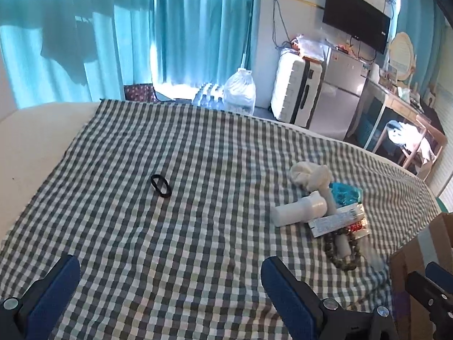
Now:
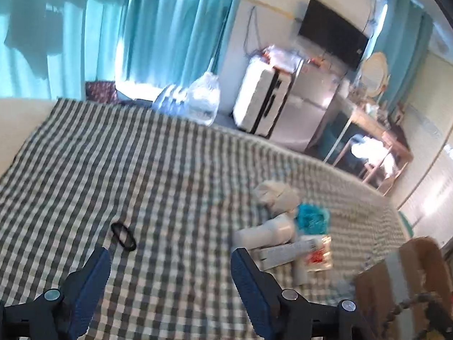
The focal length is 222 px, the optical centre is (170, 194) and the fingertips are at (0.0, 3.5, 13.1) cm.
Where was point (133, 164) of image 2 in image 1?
[175, 152]
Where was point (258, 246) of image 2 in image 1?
[294, 222]
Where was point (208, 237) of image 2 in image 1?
[247, 214]
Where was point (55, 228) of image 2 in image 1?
[105, 211]
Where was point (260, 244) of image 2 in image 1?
[295, 220]
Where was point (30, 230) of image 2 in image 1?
[83, 213]
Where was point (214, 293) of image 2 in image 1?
[252, 265]
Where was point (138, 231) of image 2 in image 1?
[182, 211]
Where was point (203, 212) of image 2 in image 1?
[242, 192]
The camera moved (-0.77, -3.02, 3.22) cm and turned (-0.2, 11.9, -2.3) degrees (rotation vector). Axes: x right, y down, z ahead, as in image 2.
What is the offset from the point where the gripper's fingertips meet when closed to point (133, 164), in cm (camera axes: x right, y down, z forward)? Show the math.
In image 1: (175, 152)
Lens distortion: small
With the camera's turn undone = (175, 152) rotated by (0.2, -11.9, 2.3) degrees = (130, 150)
Shift in y = 150 − 164 = -14 px
Pixels from centre = 150 − 194 = -44 px
Depth = (focal length × move down − pixels from centre × move ahead) ÷ shift = (222 × (-3.02) − (-44) × 3.22) ÷ (-14) = (-670.44 − (-141.68)) ÷ (-14) = -528.76 ÷ (-14) = 37.8 cm
Right of the camera ≈ -6.3 cm
Down from the camera ≈ -5.3 cm
Offset = (right, down, depth) − fingertips = (-6.3, -5.3, 37.8) − (0.0, 3.5, 13.1) = (-6.3, -8.8, 24.7) cm
If I closed now, would that point be between the fingertips? no
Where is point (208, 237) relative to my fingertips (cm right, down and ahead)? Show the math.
In image 1: (247, 214)
Lens distortion: small
With the camera's turn undone = (247, 214) rotated by (0.2, -11.9, 2.3) degrees = (197, 214)
Shift in y = 214 − 237 = -23 px
Pixels from centre = 214 − 194 = 20 px
Depth = (focal length × move down − pixels from centre × move ahead) ÷ shift = (222 × (-3.02) − 20 × 3.22) ÷ (-23) = (-670.44 − 64.4) ÷ (-23) = -734.84 ÷ (-23) = 31.9 cm
Right of the camera ≈ 5.6 cm
Down from the camera ≈ 6.3 cm
Offset = (right, down, depth) − fingertips = (5.6, 6.3, 31.9) − (0.0, 3.5, 13.1) = (5.6, 2.8, 18.8) cm
If I closed now, would that point be between the fingertips? no
